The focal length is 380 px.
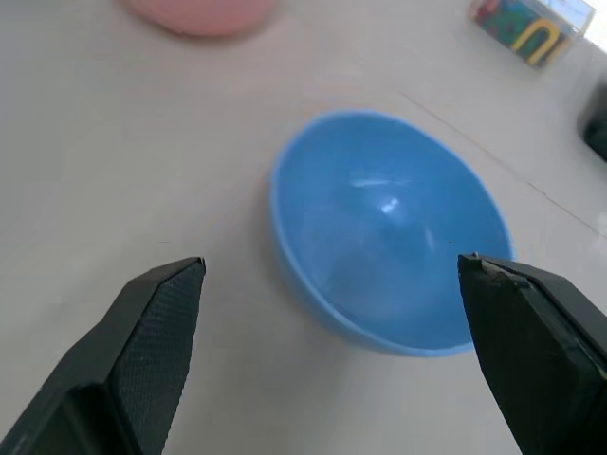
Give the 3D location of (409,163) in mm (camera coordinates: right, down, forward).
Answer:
(70, -40, 236)

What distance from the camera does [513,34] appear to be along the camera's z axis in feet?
1.430

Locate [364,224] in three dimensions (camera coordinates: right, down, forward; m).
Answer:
(0.041, -0.002, 0.232)

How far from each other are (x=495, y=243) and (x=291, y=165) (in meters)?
0.121

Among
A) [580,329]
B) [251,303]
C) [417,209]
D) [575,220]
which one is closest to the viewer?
[580,329]

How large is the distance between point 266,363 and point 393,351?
0.062 m

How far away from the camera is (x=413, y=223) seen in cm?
23.8

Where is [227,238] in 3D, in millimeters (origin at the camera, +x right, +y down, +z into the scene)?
(-39, 6, 203)

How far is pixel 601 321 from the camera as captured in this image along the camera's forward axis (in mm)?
63

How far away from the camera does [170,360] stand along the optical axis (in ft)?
0.250

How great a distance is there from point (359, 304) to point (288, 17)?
258mm

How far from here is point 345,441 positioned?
0.171 m

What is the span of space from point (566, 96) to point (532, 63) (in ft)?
0.182

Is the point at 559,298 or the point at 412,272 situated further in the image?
the point at 412,272

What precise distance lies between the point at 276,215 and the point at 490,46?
41.8cm

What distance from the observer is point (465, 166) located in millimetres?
226

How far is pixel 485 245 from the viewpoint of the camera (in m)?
0.210

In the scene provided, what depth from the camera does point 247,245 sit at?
20.5cm

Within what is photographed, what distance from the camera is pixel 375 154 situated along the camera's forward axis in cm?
23.2

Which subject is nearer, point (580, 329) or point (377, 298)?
point (580, 329)

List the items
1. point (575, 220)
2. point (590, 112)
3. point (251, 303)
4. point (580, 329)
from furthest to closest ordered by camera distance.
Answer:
1. point (590, 112)
2. point (575, 220)
3. point (251, 303)
4. point (580, 329)

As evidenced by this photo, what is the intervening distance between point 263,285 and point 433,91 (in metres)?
0.265

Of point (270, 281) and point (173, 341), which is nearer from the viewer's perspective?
point (173, 341)
